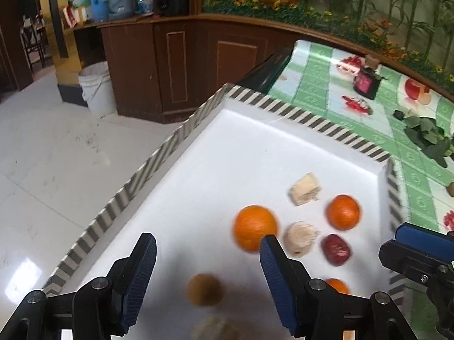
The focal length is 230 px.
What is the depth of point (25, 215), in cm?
105.3
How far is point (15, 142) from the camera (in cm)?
151.3
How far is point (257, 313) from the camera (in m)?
0.142
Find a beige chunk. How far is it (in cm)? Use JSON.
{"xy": [214, 334], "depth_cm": 10.9}
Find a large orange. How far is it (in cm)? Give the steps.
Location: (254, 227)
Edge pixels: (235, 243), (271, 211)
Span in the image = sqrt((271 - 235)^2 + (243 - 211)^2) = 48 px
Actual span: about 3.4 cm
Distance from the camera = focal length * actual span / span in the image = 230 * 3.4 / 48 = 16.3 cm
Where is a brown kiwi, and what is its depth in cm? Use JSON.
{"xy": [204, 289], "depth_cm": 15.0}
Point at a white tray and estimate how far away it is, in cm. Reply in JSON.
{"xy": [305, 119], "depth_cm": 24.7}
